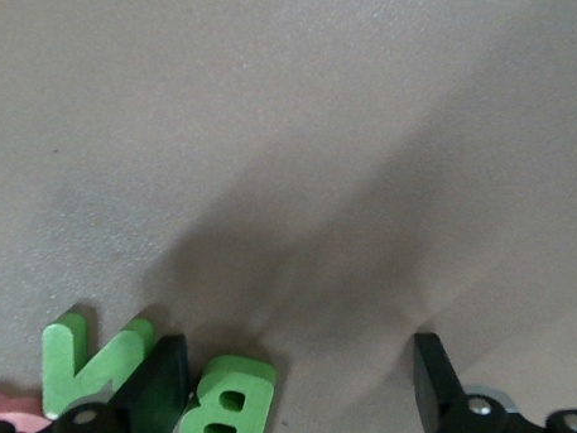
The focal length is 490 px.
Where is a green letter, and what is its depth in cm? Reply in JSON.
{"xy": [221, 429], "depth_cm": 14.9}
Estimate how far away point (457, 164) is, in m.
0.140
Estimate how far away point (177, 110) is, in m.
0.137
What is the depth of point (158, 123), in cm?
13.8
